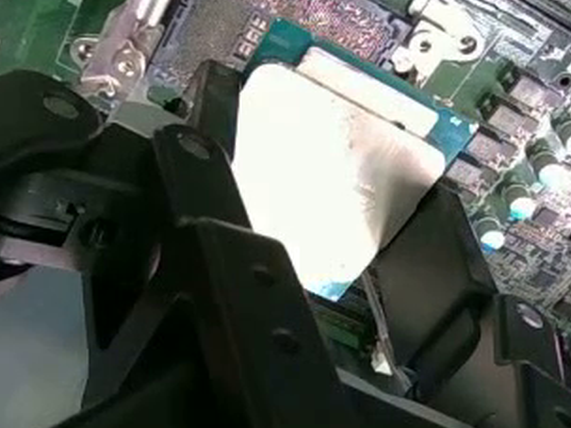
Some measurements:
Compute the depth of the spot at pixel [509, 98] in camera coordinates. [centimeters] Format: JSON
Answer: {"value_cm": 21.9}
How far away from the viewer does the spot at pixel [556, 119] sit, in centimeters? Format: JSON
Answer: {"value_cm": 22.7}
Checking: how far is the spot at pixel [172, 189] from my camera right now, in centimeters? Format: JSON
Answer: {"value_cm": 10.1}
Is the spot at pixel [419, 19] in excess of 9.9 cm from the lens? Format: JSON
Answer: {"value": true}
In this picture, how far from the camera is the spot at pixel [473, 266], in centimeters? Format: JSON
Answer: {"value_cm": 13.5}
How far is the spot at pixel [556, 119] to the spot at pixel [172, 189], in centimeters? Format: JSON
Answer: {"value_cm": 16.1}
